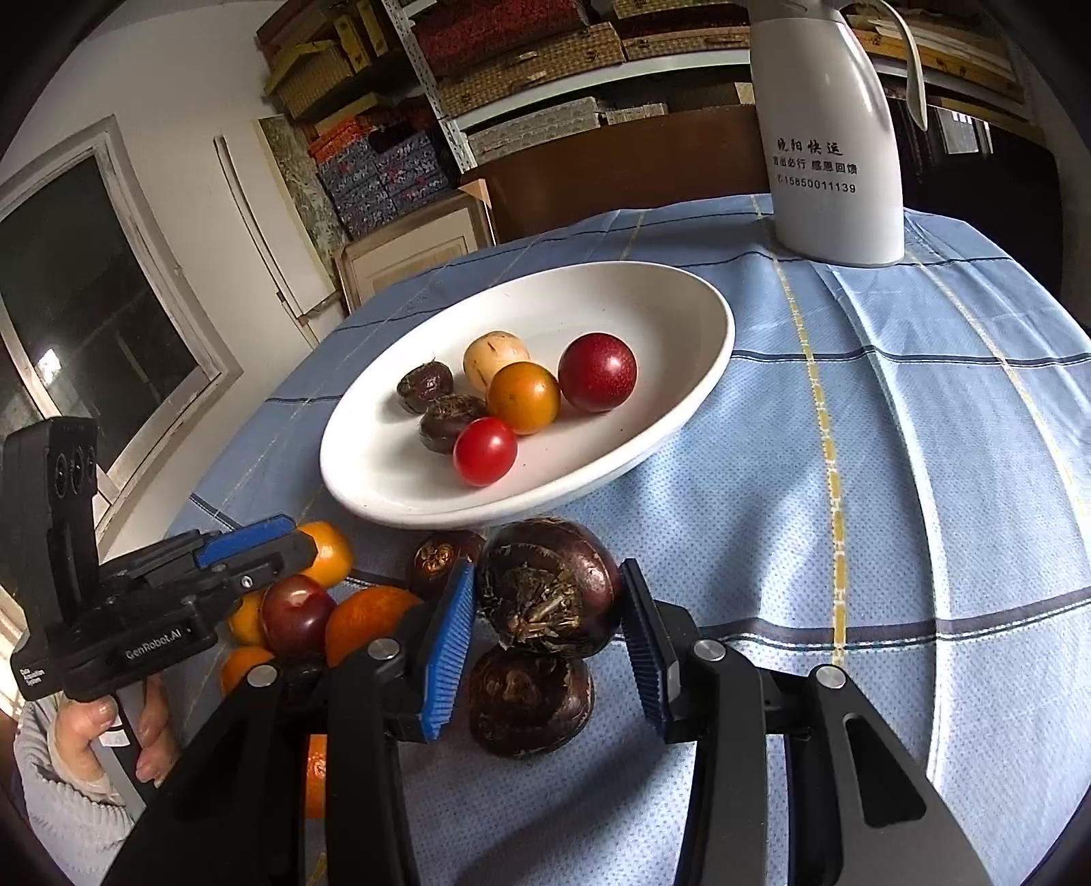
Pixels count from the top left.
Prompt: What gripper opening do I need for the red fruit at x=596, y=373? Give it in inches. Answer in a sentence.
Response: The estimated width of the red fruit at x=596, y=373 is 1.5 in.

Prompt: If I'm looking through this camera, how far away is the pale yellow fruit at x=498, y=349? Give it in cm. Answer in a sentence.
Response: From where the picture was taken, the pale yellow fruit at x=498, y=349 is about 24.0 cm away.

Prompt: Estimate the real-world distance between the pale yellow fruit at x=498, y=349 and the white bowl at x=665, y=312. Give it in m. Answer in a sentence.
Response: A straight line from the pale yellow fruit at x=498, y=349 to the white bowl at x=665, y=312 would be 0.112 m long.

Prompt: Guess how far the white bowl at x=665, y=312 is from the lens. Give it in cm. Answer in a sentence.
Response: The white bowl at x=665, y=312 is at a depth of 25.6 cm.

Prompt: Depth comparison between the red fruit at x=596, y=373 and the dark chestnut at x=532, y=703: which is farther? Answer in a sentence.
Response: For the red fruit at x=596, y=373 versus the dark chestnut at x=532, y=703, the deeper object is the red fruit.

